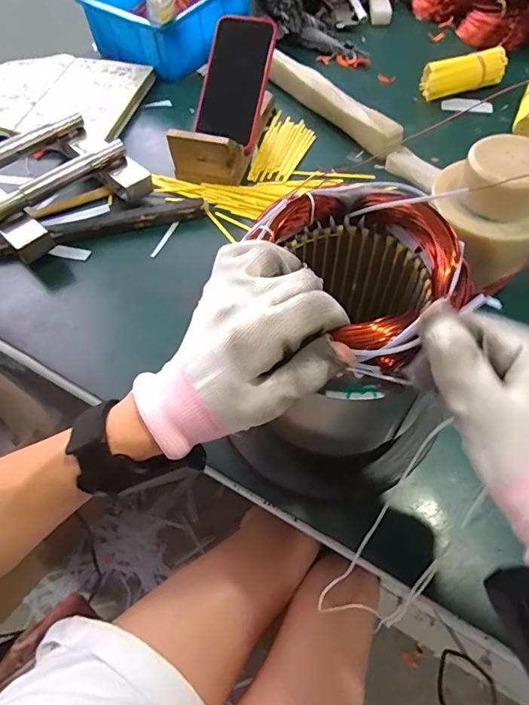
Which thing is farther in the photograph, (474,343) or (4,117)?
(4,117)

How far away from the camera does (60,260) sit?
0.515 metres

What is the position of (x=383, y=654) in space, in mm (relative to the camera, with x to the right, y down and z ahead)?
(229, 578, 855)

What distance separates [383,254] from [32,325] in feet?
1.196

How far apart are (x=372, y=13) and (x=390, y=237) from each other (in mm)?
685

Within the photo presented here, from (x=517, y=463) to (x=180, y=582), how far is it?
0.452 metres

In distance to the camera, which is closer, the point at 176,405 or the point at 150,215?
the point at 176,405

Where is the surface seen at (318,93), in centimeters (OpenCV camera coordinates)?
(7.4, -35.6, 61.5)

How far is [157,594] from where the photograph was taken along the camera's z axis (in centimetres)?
51.4

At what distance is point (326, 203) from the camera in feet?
1.021

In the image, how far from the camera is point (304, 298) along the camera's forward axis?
228mm

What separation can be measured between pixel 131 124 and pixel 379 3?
0.487 meters

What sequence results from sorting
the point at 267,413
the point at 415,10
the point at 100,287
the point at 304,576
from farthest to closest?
the point at 415,10 → the point at 304,576 → the point at 100,287 → the point at 267,413

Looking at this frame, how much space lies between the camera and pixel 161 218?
1.741 feet

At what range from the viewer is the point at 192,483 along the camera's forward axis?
106.3cm

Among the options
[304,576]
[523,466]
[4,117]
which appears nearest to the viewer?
[523,466]

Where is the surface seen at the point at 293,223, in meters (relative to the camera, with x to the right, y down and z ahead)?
(0.019, -0.087, 0.299)

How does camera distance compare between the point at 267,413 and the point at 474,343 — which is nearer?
the point at 474,343

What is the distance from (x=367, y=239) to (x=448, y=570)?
24.9 cm

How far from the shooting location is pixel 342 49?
0.718 m

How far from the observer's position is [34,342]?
0.459 meters

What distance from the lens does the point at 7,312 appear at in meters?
0.478

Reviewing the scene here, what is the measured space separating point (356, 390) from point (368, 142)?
0.429m
